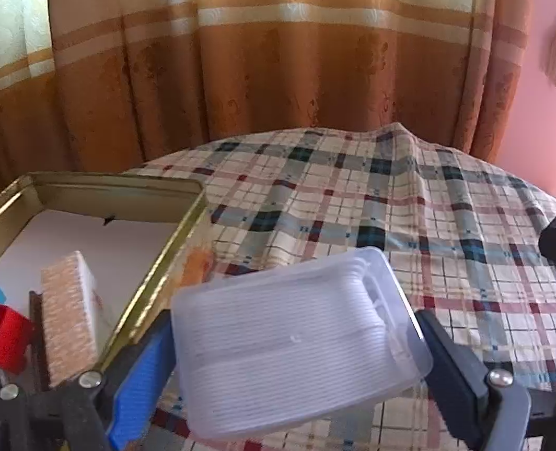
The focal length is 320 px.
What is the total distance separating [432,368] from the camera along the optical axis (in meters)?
0.085

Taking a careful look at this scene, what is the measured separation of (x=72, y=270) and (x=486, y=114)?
0.641 m

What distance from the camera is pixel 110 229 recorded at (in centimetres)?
22.3

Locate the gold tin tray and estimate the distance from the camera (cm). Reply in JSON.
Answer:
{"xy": [116, 188], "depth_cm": 21.7}

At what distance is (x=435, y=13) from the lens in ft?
1.470

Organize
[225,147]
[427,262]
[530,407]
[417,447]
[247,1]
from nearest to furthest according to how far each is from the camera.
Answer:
[530,407] → [417,447] → [427,262] → [225,147] → [247,1]

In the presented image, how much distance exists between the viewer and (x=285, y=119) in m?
0.602

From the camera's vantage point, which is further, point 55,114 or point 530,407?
point 55,114

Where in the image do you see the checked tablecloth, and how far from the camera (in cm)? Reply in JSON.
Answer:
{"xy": [408, 204], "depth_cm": 25.6}

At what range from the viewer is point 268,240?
0.228 meters

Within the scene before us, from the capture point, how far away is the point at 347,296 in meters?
0.106

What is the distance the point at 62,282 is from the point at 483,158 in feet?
2.173

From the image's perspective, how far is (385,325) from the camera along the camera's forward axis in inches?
3.91

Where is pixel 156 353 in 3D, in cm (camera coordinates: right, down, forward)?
(-3.8, 4.0, 8.9)

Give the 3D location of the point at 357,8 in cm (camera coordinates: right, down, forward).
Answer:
(13.5, -38.4, 45.6)

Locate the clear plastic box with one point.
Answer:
(298, 340)

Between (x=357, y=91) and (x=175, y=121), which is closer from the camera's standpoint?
(x=357, y=91)

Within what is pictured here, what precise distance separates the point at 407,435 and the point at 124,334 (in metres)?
0.132

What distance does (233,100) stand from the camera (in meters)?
0.594

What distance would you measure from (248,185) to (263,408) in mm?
225

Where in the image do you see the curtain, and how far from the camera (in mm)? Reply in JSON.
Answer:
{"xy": [252, 68], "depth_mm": 572}
